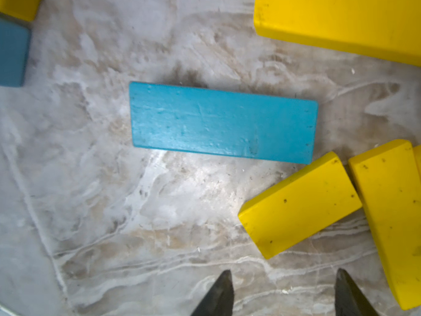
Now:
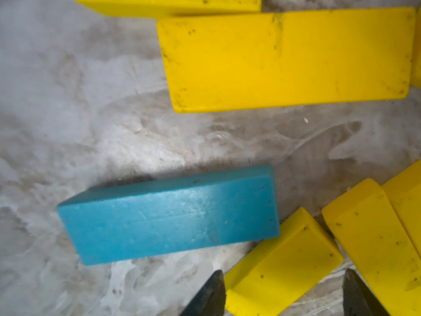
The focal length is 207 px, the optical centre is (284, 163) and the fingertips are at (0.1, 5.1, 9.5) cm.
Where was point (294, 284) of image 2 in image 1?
[313, 217]
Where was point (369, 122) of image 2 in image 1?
[407, 87]
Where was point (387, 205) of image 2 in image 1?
[412, 159]
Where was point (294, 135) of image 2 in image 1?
[340, 82]
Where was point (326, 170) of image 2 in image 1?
[360, 123]
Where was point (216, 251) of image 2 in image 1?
[244, 176]
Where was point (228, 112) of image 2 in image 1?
[289, 45]
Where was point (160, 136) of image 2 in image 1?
[226, 53]
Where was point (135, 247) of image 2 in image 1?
[185, 137]
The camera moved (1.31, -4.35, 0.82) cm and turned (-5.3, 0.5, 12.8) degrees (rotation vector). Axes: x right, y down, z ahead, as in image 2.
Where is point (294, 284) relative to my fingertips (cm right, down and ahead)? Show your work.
Match in image 1: (313, 217)
Lens distortion: small
Without the rotation = (313, 217) rotated by (5.3, -0.5, -12.8) degrees = (320, 190)
Disparity in y = 190 - 284 = -94 px
Pixels from centre = 190 - 163 = 27 px
Depth = (focal length * move down - pixels from centre * move ahead) / disparity = (207 * (-4.35) - 27 * 0.82) / (-94) = (-900.45 - 22.14) / (-94) = -922.59 / (-94) = 9.8 cm
Right of the camera: about 0.5 cm
Down from the camera: about 5.3 cm
From the fingertips = (right, down, depth) - fingertips = (0.5, 5.3, 9.8) - (0.1, 5.1, 9.5) = (0.4, 0.2, 0.3) cm
Between the fingers? yes
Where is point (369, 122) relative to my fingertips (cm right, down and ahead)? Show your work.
Match in image 1: (407, 87)
Lens distortion: small
Without the rotation = (407, 87) rotated by (5.3, -0.5, -12.8) degrees = (387, 38)
Disparity in y = 38 - 122 = -84 px
Pixels from centre = 38 - 163 = -125 px
Depth = (focal length * move down - pixels from centre * move ahead) / disparity = (207 * (-4.35) - (-125) * 0.82) / (-84) = (-900.45 - (-102.5)) / (-84) = -797.95 / (-84) = 9.5 cm
Right of the camera = (x - centre x) * depth / focal length = (369 - 284) * 9.5 / 207 = 3.9 cm
Down from the camera = (y - centre y) * depth / focal length = (122 - 163) * 9.5 / 207 = -1.9 cm
From the fingertips = (right, down, depth) - fingertips = (3.9, -1.9, 9.5) - (0.1, 5.1, 9.5) = (3.8, -7.0, 0.0) cm
Between the fingers? no
